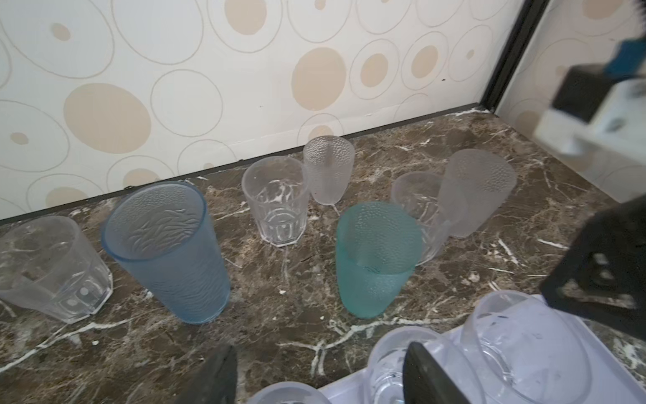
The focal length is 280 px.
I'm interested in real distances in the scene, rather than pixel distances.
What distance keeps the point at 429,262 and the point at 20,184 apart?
23.98 inches

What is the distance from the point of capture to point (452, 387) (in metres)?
0.075

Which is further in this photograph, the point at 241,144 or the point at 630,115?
the point at 241,144

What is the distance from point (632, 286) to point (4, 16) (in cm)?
58.4

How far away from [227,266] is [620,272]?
35.8 cm

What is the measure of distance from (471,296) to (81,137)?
0.580m

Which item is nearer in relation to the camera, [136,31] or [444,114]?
[136,31]

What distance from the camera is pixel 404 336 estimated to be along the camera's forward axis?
233 mm

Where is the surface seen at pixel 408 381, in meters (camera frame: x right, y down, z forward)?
(0.027, 0.053, 0.090)

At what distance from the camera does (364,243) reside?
0.845 feet

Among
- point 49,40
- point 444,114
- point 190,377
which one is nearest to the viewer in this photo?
point 190,377

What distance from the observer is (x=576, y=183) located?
1.574ft

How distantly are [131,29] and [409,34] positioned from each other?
17.30 inches

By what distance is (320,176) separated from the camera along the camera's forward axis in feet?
1.323

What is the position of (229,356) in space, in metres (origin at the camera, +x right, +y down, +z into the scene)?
(-0.029, 0.045, 0.087)

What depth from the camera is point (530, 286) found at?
14.08 inches

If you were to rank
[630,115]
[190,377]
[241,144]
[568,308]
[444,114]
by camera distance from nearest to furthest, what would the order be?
[630,115]
[568,308]
[190,377]
[241,144]
[444,114]

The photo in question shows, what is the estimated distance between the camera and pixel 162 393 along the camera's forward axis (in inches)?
10.82

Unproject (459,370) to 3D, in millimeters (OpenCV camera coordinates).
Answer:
(105, 121, 218)

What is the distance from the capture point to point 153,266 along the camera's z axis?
219mm

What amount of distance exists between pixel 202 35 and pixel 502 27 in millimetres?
576

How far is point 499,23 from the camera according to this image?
0.568 meters

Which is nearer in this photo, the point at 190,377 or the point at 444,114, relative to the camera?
the point at 190,377
